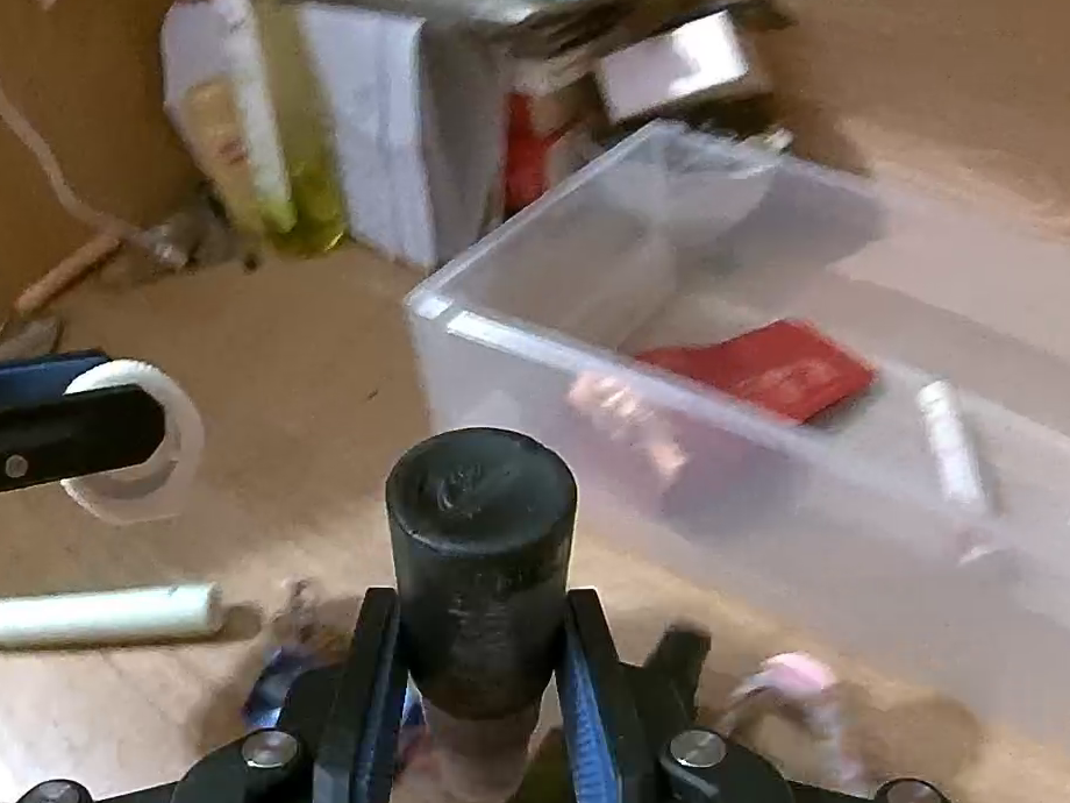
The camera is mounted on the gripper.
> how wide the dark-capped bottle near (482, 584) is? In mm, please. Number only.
23
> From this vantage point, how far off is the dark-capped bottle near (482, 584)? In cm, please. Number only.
9.2
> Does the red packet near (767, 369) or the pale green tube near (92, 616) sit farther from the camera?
red packet
